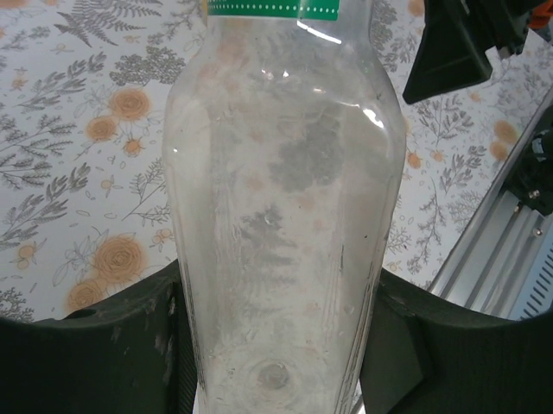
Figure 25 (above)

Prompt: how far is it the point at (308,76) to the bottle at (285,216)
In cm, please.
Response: roughly 3 centimeters

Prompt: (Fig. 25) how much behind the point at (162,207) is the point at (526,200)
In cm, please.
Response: roughly 10 centimeters

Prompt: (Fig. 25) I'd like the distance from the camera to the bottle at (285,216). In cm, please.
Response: roughly 8 centimeters

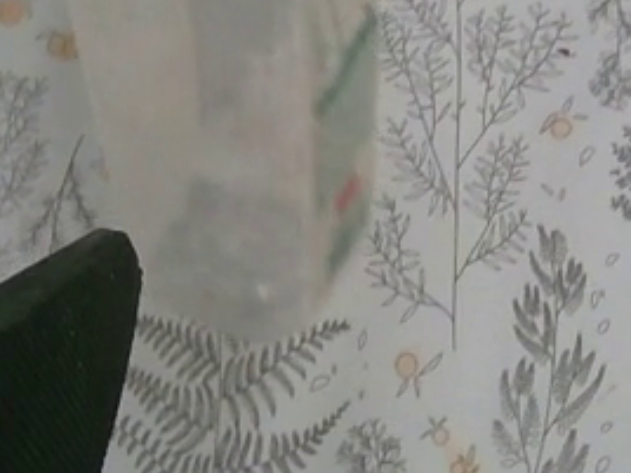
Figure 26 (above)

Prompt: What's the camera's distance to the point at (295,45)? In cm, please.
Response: roughly 18 centimeters

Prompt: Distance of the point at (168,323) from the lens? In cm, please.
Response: roughly 37 centimeters

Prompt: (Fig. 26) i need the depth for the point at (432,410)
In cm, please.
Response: roughly 34 centimeters

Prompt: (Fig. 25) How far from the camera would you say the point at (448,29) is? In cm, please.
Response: roughly 26 centimeters

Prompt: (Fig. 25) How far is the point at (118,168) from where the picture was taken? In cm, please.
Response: roughly 34 centimeters

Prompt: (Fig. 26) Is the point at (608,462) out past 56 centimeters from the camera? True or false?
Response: false

